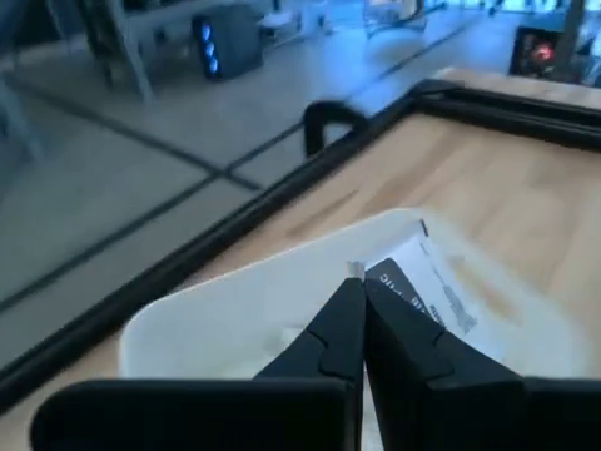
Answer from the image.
**Question:** What's the depth of pixel (102, 274) in this frame?
**Answer:** Around 1.72 m.

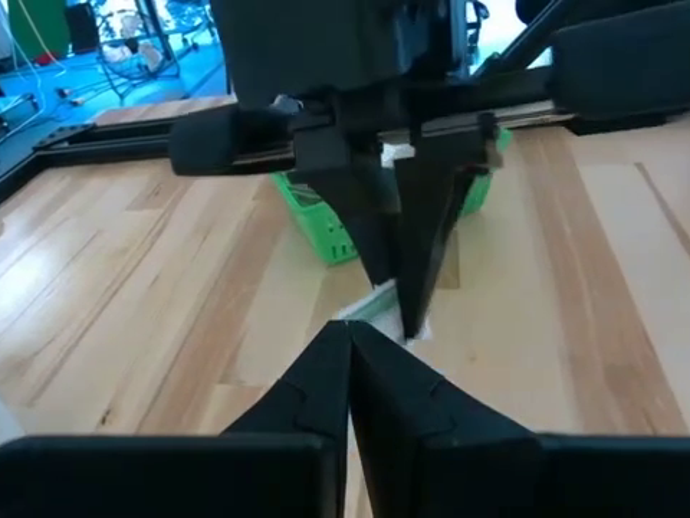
**Question:** What's the depth of pixel (657, 364) in this frame?
**Answer:** Around 0.23 m.

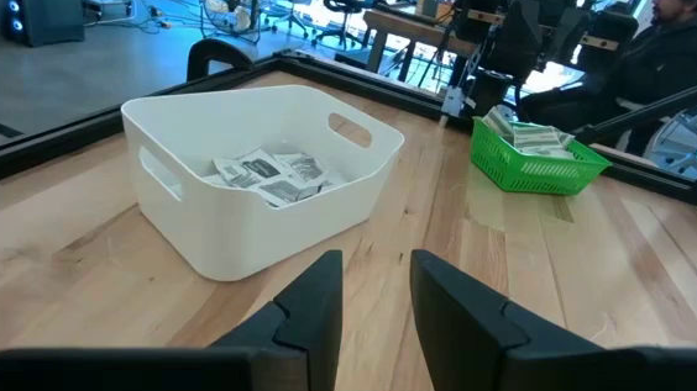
**Question:** What's the depth of pixel (249, 254) in this frame?
**Answer:** Around 0.26 m.

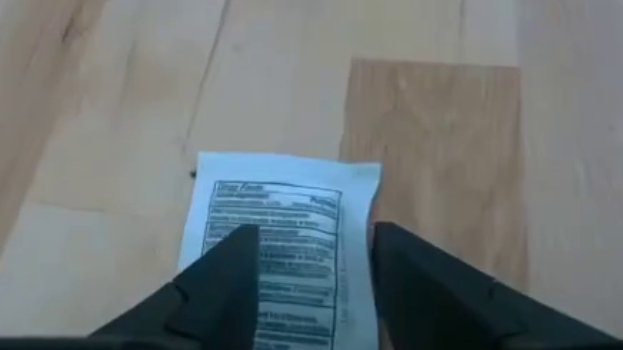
**Question:** What's the depth of pixel (473, 29) in this frame?
**Answer:** Around 0.14 m.

